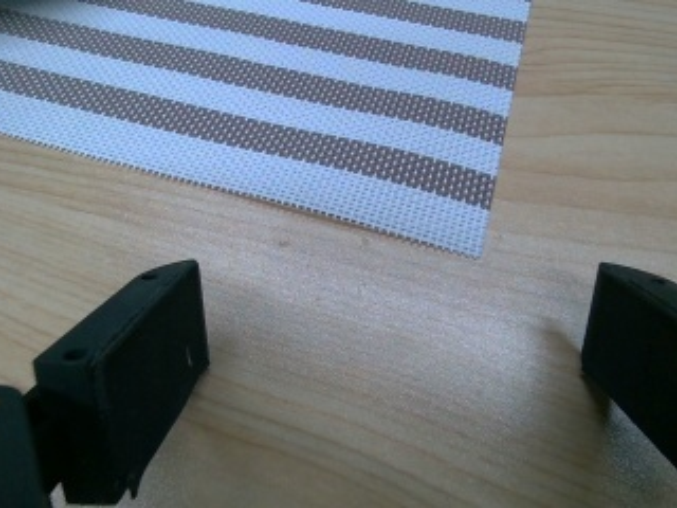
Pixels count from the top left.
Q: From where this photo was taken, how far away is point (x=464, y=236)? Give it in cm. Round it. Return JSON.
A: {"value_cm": 11}
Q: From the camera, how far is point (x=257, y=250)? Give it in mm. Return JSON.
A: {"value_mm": 114}
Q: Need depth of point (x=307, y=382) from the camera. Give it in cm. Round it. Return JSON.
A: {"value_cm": 10}
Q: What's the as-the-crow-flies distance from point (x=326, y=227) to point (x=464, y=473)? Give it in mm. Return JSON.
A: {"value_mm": 63}
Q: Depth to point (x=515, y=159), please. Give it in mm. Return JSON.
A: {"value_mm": 125}
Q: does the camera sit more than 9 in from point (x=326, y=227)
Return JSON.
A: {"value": false}
